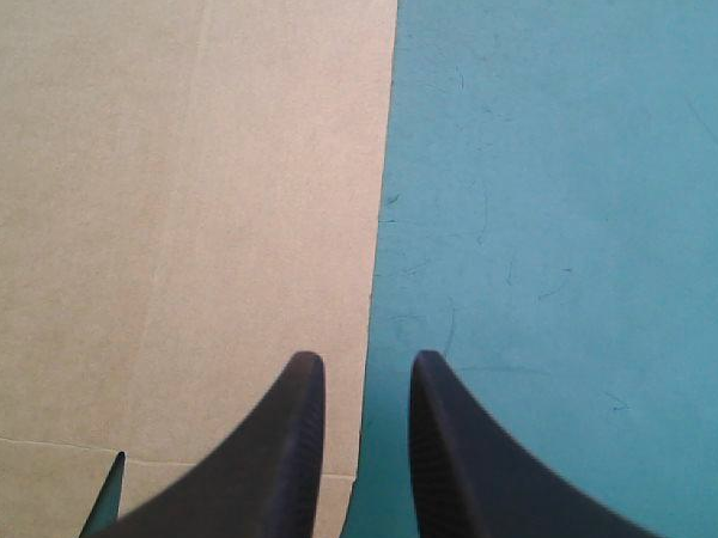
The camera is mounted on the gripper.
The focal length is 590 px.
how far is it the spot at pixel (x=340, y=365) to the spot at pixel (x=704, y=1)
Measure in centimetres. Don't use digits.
twenty-seven centimetres
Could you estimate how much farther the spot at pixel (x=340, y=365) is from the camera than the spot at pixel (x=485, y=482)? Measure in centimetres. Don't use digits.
twenty centimetres
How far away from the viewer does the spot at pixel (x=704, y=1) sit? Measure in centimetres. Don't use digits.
thirty-one centimetres
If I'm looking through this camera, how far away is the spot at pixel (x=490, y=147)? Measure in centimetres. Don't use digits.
twenty-nine centimetres
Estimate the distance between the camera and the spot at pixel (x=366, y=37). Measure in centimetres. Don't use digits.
thirty centimetres
